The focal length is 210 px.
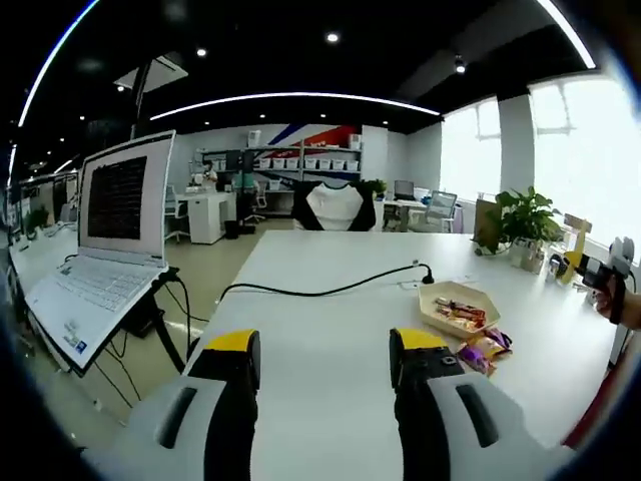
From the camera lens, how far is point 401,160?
4.927 meters

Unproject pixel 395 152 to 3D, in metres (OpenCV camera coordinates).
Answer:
(1.744, -2.177, 4.881)

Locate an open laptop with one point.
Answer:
(106, 251)

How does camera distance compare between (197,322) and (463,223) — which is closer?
(197,322)

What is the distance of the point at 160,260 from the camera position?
0.898 ft

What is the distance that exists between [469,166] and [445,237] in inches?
107.50

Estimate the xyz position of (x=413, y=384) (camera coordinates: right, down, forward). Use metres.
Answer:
(0.033, 0.055, 0.061)

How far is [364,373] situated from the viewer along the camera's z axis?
0.261 meters

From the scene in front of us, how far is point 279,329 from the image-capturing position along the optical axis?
1.156ft

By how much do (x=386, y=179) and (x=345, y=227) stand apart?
432.0cm

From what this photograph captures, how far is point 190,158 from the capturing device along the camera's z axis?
4479mm

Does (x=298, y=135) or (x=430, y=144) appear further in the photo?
(x=298, y=135)

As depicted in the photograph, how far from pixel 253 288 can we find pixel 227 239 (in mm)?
3092

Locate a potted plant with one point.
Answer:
(523, 218)

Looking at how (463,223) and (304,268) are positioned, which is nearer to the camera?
(304,268)

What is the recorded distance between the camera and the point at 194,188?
10.215 feet

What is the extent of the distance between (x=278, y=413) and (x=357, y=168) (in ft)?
16.360

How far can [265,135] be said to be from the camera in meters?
4.686

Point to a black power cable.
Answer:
(330, 292)

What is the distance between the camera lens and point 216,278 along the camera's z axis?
6.548ft
